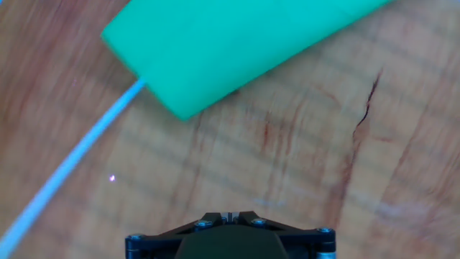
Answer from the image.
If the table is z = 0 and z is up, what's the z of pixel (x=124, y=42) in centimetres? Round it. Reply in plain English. It's 3 cm up.
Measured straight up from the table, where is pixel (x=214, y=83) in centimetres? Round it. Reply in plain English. It's 2 cm up.
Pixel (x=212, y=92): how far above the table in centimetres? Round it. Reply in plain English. Its height is 2 cm.
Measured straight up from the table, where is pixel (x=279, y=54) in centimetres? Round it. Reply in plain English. Its height is 2 cm.
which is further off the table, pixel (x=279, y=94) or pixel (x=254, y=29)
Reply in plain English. It's pixel (x=254, y=29).
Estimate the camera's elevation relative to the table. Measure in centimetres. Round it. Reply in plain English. It's 34 cm up.
